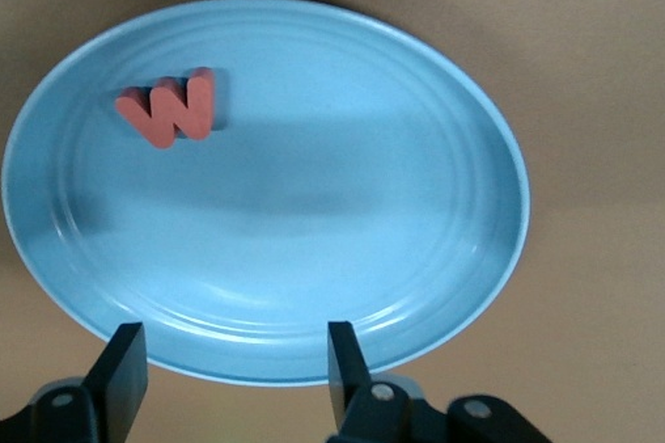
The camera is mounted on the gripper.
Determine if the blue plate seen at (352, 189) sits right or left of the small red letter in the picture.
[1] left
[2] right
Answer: [2]
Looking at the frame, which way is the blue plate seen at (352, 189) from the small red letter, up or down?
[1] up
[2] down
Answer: [2]
